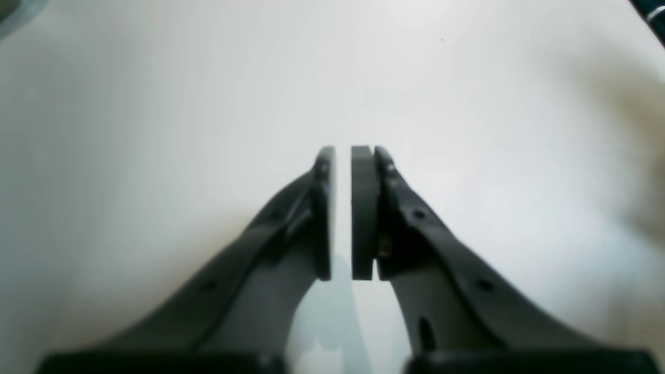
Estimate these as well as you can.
[INFO] distance camera to point (345, 91): 208 mm
[INFO] closer to viewer point (501, 17) vs point (449, 295): point (449, 295)
[INFO] point (216, 110) or point (535, 293) in front: point (535, 293)
[INFO] depth of point (80, 254): 202 mm
[INFO] point (146, 158) observed depth: 218 mm
